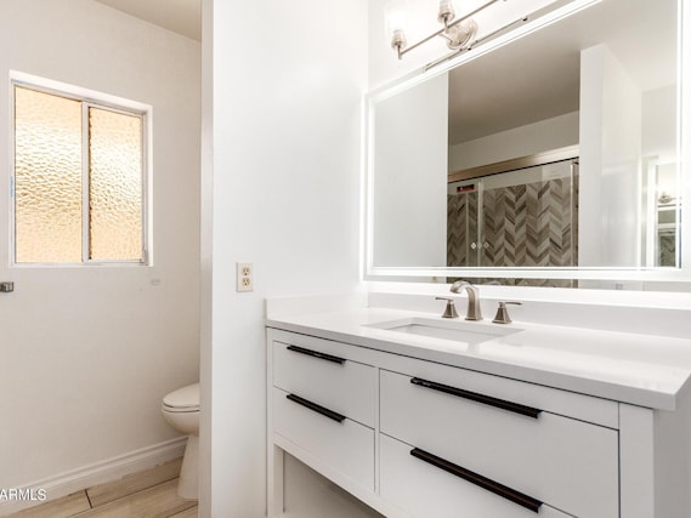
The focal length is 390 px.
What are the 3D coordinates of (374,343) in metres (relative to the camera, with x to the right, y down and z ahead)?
(0.08, 0.24, 1.10)

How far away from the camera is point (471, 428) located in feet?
2.84

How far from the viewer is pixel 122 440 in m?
2.18

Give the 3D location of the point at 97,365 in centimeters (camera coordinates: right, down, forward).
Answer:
(-133, 58, 211)

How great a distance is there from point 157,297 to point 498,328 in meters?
1.93

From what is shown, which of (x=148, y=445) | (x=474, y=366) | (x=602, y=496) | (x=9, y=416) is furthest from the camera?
(x=148, y=445)

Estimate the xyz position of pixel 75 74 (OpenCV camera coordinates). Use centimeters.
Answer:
(-142, -98, 208)

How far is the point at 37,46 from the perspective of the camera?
1.95m

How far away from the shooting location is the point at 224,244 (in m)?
1.42

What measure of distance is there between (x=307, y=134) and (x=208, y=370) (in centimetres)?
103

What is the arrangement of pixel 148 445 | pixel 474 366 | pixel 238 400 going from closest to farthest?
pixel 474 366 < pixel 238 400 < pixel 148 445

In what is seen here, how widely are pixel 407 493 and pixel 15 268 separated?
6.64 ft

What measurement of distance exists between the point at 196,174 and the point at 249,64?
1186 millimetres

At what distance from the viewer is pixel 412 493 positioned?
1.00 meters

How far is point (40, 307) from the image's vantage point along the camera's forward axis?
1948 mm

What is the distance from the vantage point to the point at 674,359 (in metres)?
0.82

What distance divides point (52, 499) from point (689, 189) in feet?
9.45

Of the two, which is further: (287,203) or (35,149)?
(35,149)

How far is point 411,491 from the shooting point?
1000 mm

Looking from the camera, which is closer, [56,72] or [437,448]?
[437,448]

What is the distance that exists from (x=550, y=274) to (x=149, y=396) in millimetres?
2215

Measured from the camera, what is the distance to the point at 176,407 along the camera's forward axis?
1.93 metres

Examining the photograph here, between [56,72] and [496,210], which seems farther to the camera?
[56,72]
